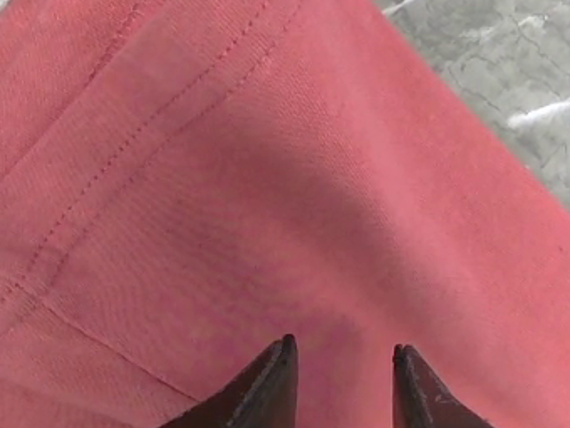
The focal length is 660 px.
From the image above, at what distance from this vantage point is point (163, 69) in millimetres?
146

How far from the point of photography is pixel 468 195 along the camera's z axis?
0.595 ft

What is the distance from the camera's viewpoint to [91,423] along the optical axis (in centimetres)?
16.5

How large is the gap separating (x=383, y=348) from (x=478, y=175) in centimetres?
5.6

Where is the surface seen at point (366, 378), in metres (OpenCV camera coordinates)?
(0.023, 0.047, 0.184)

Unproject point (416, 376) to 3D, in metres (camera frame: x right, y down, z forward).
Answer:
(0.024, 0.029, 0.115)

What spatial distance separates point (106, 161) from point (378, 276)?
0.073 meters

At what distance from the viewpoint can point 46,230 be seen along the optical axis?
0.148 metres

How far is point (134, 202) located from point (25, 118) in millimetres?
28

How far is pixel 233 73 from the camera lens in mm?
147

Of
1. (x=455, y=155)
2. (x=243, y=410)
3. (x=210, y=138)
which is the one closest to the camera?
(x=243, y=410)

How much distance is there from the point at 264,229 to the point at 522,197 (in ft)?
0.258

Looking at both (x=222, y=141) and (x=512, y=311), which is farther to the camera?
(x=512, y=311)

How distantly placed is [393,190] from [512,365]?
0.073 m

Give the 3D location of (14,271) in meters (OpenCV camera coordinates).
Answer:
(-0.056, 0.012, 0.145)

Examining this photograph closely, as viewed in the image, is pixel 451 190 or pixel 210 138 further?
pixel 451 190

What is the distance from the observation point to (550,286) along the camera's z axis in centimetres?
19.6

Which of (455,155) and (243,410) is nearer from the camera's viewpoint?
(243,410)

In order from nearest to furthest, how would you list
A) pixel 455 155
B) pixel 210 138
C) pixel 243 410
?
pixel 243 410 → pixel 210 138 → pixel 455 155

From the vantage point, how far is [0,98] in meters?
0.148

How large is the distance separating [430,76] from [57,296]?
105mm

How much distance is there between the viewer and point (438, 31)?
0.177 meters

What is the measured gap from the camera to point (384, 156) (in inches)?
6.54
